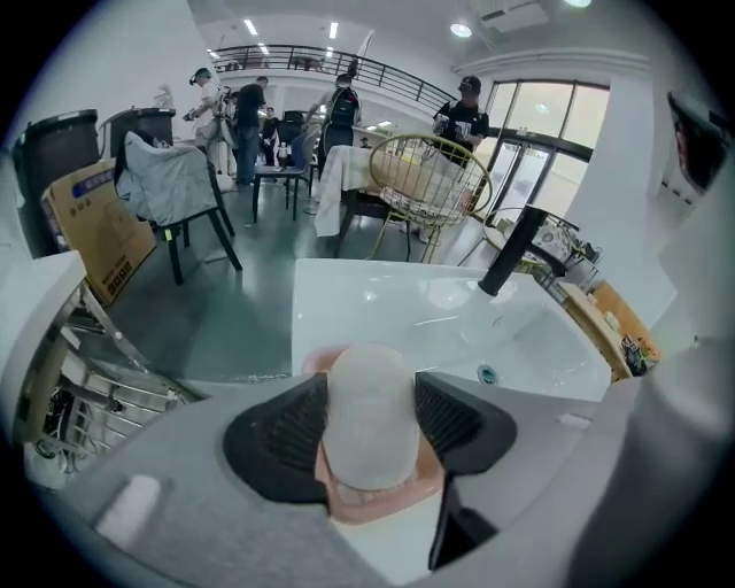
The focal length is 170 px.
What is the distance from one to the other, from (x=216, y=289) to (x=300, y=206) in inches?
54.19

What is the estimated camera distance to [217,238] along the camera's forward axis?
0.939 metres

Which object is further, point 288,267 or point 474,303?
point 288,267

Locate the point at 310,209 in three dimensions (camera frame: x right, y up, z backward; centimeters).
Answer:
(-63.9, 86.6, -169.5)

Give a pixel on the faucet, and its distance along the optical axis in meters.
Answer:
[516,246], 0.247 meters

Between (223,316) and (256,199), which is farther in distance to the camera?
(256,199)

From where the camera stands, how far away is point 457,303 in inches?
10.90

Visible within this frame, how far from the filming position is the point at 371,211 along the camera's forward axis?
101.5 centimetres

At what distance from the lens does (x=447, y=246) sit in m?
1.968

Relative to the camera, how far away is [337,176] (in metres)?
0.699

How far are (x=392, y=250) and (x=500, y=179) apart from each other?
461.2 cm

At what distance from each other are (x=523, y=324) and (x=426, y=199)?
0.834 m

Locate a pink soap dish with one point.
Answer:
(386,505)

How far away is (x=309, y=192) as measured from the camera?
83.49 inches

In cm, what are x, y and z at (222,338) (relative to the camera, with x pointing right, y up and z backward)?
(-58.8, -19.0, -55.0)

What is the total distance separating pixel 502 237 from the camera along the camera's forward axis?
0.920m

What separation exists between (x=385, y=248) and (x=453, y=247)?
3.576 ft

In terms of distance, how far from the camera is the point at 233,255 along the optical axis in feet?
2.420

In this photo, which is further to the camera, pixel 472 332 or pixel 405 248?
pixel 405 248
